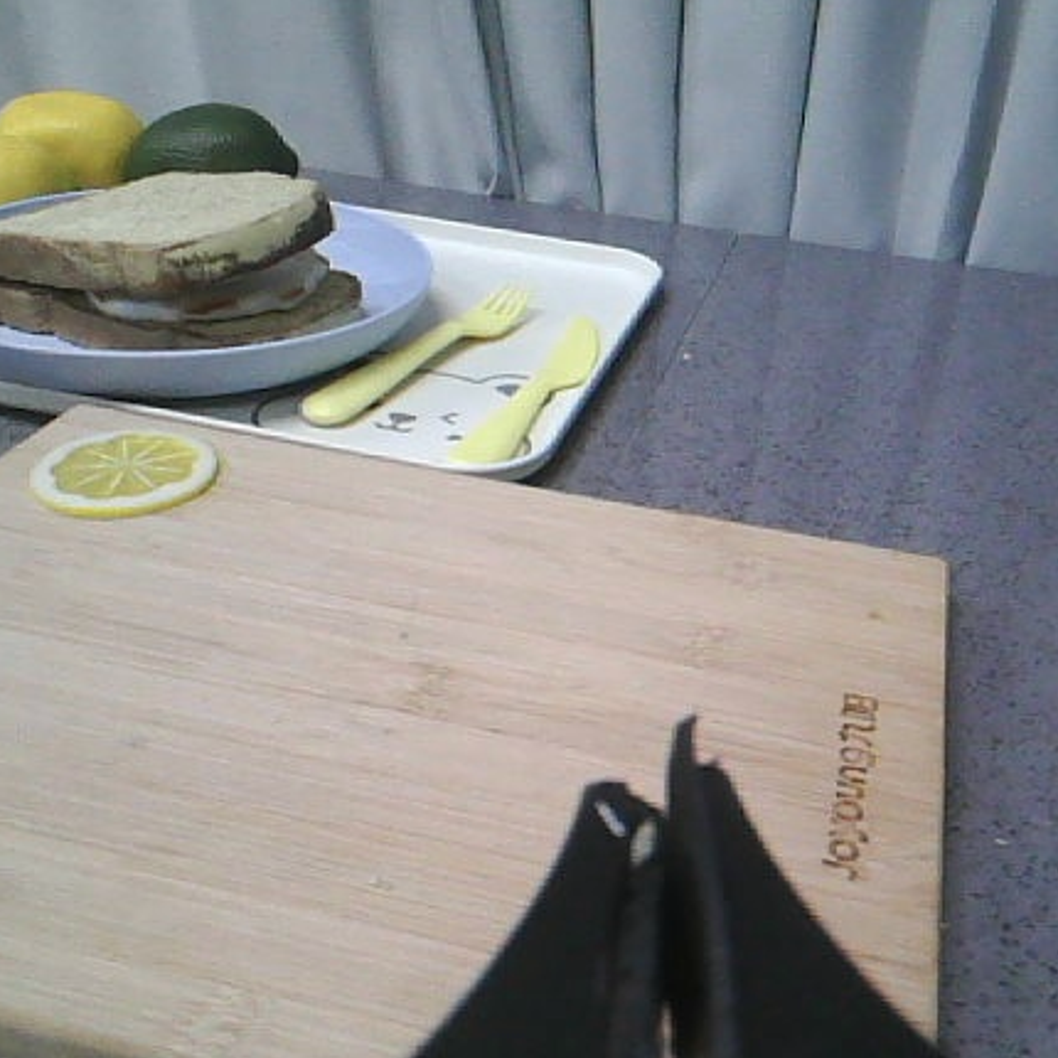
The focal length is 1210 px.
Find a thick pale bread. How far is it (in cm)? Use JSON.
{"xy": [156, 234], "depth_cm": 47.3}
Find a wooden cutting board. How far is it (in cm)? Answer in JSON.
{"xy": [227, 768], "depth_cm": 30.7}
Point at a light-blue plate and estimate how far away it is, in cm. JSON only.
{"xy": [385, 257], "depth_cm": 62.1}
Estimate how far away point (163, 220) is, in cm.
48.9
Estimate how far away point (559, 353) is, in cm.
55.5
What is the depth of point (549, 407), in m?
0.513
